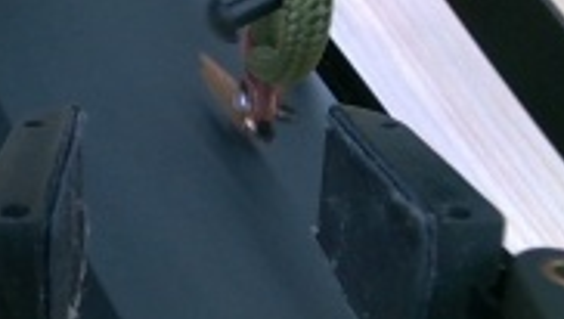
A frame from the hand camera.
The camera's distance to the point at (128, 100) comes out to 29.9 centimeters.
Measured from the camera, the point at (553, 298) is 7.0 centimeters away.
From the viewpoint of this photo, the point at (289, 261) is 29.3 centimeters away.
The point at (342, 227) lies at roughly 10.0 centimeters from the camera.
